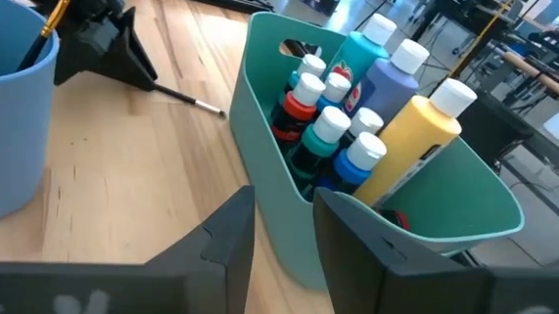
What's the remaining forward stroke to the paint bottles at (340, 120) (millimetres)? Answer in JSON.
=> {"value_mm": 170}
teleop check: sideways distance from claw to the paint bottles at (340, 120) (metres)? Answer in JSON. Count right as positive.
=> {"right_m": 0.059}
